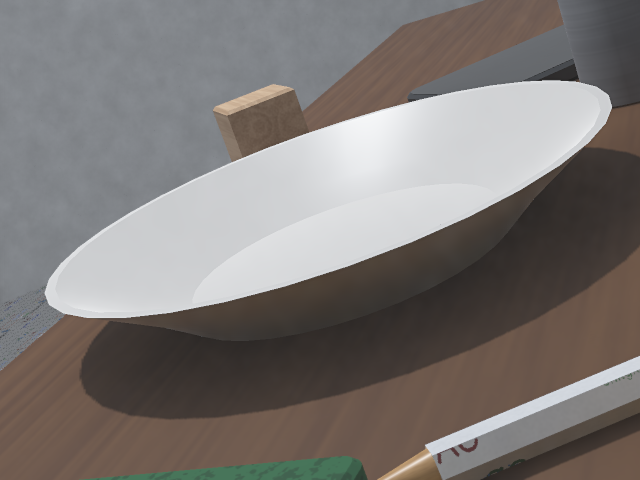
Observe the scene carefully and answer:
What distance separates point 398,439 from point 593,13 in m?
0.212

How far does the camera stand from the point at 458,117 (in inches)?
14.32

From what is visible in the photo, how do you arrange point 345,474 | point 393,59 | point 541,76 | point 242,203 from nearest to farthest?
point 345,474 → point 242,203 → point 541,76 → point 393,59

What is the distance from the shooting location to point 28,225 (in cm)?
373.5

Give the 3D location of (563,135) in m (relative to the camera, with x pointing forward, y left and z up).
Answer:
(0.306, -0.067, 0.029)

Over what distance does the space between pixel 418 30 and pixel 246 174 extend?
1.268 ft

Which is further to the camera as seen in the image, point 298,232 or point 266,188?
point 266,188

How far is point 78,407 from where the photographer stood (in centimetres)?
28.1

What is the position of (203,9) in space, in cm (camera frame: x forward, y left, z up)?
(389.8, 40.9, 80.9)

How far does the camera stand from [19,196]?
371.1cm

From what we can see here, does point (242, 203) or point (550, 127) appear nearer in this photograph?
point (550, 127)

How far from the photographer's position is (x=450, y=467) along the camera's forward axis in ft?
0.591

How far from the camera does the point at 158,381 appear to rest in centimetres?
27.9

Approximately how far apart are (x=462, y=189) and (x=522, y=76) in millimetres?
123

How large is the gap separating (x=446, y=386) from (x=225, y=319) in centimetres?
6.2

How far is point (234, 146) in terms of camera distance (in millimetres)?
474

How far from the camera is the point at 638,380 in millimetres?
184
